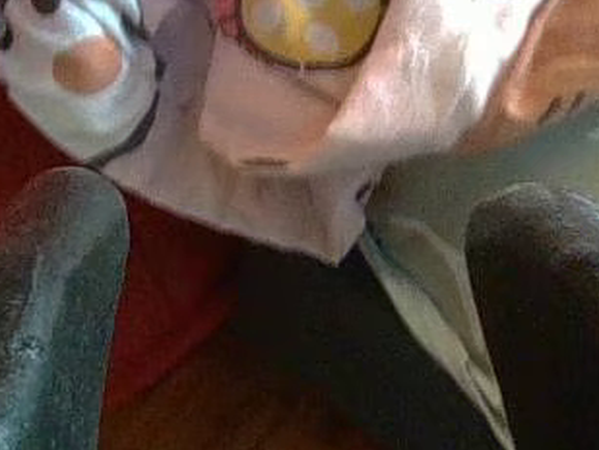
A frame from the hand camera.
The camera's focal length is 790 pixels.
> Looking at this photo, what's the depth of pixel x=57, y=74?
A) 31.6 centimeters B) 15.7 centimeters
A) 31.6 centimeters
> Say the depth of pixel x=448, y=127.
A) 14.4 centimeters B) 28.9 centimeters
B) 28.9 centimeters
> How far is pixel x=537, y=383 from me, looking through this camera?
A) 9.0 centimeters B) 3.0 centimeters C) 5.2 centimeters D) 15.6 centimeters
A) 9.0 centimeters
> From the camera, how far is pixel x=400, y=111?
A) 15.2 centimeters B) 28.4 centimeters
B) 28.4 centimeters
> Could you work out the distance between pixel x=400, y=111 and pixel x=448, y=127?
1.9 centimeters.
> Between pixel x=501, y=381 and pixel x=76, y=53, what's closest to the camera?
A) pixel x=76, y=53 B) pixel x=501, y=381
B) pixel x=501, y=381
